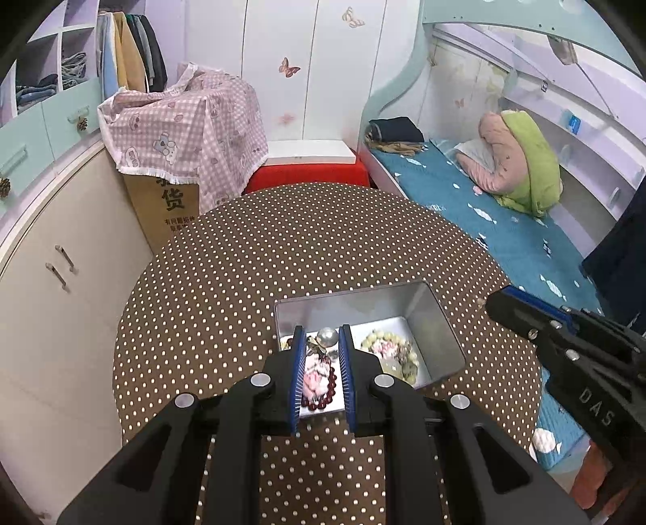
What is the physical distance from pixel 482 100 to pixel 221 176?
6.288 ft

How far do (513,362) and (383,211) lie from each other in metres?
0.316

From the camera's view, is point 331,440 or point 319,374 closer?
point 331,440

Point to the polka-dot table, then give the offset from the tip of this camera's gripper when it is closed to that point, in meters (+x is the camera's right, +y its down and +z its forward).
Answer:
[283, 250], offset (-0.055, -0.062, 0.203)

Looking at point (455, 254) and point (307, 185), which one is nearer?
point (455, 254)

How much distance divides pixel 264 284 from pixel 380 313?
13.9 cm

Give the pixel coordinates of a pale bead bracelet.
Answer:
[388, 351]

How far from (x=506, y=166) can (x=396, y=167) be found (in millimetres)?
646

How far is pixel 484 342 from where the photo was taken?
0.841ft

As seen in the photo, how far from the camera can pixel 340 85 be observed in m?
1.231

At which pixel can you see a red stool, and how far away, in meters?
(307, 174), 1.303 meters

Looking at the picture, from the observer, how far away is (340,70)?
115.2 centimetres

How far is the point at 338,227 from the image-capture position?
37.5 centimetres

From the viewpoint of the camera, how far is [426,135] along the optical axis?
60.41 inches

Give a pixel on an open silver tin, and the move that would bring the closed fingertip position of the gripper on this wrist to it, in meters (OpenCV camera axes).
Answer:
(432, 323), offset (0.103, 0.015, 0.088)

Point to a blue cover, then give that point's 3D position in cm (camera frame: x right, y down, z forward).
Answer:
(505,226), at (88.5, -21.8, 97.5)

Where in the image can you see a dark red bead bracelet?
(330, 393)

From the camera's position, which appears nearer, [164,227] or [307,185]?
[307,185]

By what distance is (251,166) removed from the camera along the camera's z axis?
1165mm

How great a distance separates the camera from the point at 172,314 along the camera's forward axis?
9.90 inches

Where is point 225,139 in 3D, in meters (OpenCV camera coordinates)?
(-0.377, -0.501, 0.807)

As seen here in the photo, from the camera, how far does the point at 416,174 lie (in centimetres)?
117.8

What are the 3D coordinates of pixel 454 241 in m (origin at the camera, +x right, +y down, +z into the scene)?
(0.220, -0.051, 0.382)
